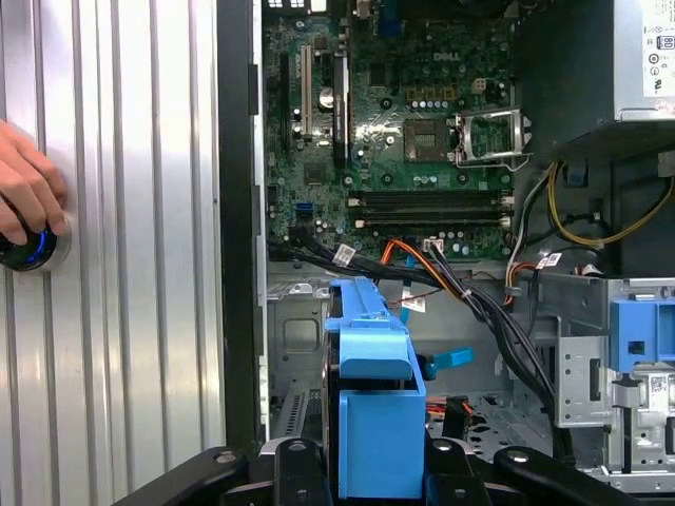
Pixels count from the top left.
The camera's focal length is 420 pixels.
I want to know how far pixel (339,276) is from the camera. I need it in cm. 37.0 cm
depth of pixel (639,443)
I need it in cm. 27.7 cm
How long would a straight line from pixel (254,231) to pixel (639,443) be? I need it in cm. 29.0 cm
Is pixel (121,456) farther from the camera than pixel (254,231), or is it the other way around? pixel (121,456)
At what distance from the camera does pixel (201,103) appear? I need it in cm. 43.2 cm
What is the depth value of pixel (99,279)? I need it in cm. 43.4 cm
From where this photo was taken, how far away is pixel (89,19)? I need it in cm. 42.9 cm
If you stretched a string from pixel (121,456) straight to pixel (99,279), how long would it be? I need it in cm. 18.9 cm
